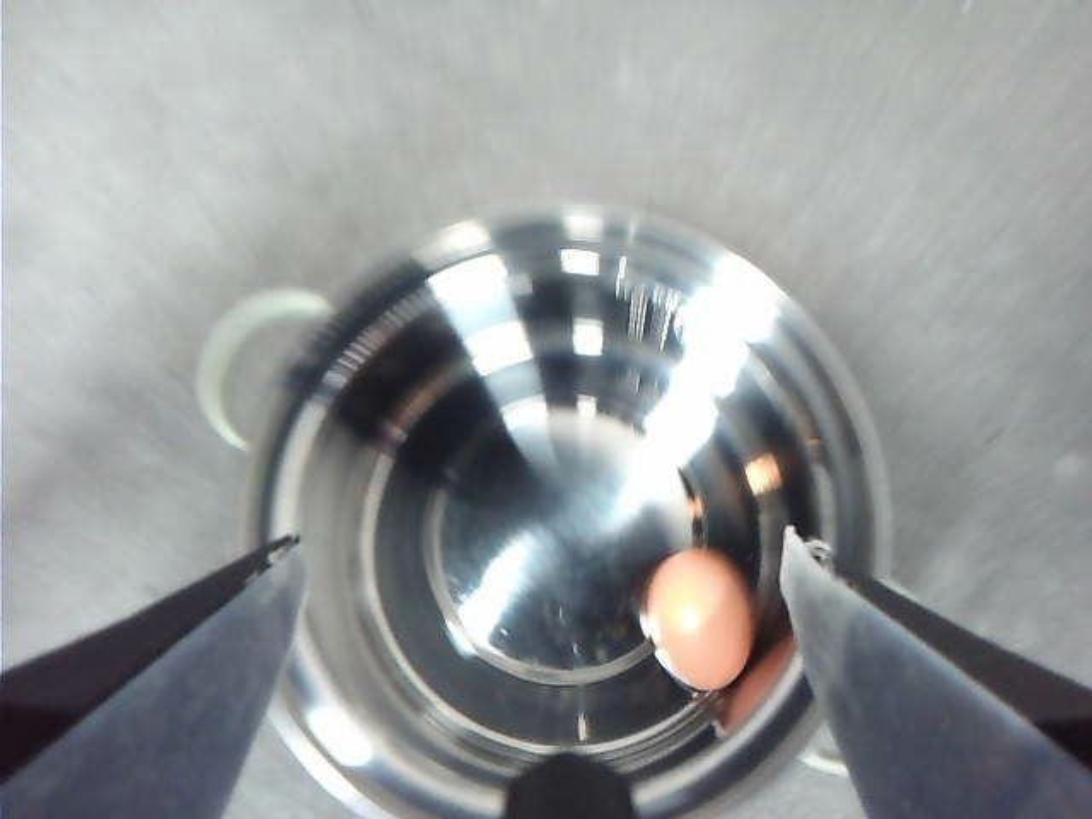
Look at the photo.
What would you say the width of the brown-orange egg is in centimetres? 4.5 centimetres
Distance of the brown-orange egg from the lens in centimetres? 31.1 centimetres
